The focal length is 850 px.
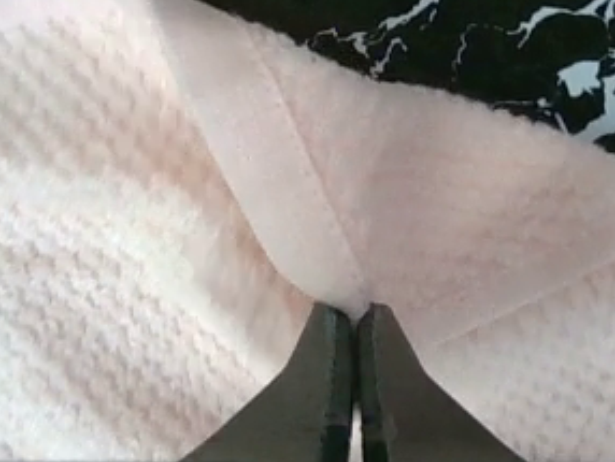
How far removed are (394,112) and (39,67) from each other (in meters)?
0.070

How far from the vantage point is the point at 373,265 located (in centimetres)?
16.5

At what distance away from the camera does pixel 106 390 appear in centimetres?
18.5

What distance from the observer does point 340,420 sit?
95 mm

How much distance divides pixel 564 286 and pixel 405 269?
31mm

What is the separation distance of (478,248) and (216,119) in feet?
0.183

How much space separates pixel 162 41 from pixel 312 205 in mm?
42

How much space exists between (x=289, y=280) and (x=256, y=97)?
0.037 m

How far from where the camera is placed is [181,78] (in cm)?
15.9

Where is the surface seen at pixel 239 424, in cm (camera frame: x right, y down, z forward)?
(-0.7, 2.1, 9.3)

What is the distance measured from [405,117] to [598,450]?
0.263 feet

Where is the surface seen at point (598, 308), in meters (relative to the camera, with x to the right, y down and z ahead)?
(0.058, 0.015, 0.163)

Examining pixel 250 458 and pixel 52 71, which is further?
pixel 52 71

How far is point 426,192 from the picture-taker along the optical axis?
0.161 m

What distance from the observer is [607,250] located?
15.5cm

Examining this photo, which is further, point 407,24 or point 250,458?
point 407,24

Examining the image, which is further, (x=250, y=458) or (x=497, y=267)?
(x=497, y=267)

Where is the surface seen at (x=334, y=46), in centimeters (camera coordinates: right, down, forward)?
(0.5, -3.6, 16.2)

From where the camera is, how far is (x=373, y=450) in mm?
86

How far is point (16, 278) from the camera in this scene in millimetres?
181

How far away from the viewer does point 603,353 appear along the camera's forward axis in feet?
0.545
